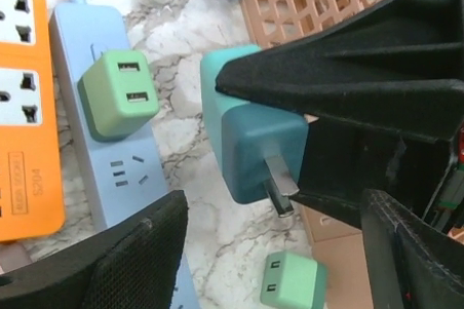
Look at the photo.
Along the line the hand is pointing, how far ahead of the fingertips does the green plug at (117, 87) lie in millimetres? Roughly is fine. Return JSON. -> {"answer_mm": 97}
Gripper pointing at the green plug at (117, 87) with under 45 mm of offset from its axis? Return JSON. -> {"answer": false}
